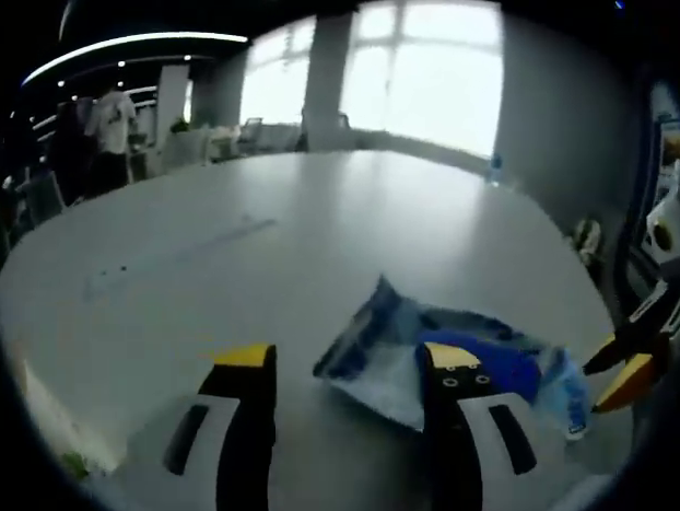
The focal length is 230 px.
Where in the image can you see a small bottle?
(493,166)

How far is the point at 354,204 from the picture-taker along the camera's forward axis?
42.8 centimetres

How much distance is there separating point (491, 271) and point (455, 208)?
0.28m

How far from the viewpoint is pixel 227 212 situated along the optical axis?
34.3cm

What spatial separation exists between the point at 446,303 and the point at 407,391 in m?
0.11

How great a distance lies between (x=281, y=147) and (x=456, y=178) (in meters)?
1.89

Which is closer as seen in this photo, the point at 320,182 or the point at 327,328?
the point at 327,328

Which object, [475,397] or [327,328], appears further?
[327,328]

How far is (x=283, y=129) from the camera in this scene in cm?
215.8

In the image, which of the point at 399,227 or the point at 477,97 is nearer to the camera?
the point at 399,227

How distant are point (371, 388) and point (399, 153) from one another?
5.826 feet

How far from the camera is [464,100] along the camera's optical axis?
149.2 cm

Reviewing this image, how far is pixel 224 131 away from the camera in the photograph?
2.47 m

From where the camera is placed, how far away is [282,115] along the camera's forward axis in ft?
9.28

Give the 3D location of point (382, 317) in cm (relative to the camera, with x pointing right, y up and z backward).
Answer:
(3.0, -4.4, -15.8)

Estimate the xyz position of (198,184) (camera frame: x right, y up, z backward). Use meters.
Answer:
(-0.360, 0.176, -0.488)

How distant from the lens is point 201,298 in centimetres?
17.7

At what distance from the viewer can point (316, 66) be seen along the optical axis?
84.93 inches
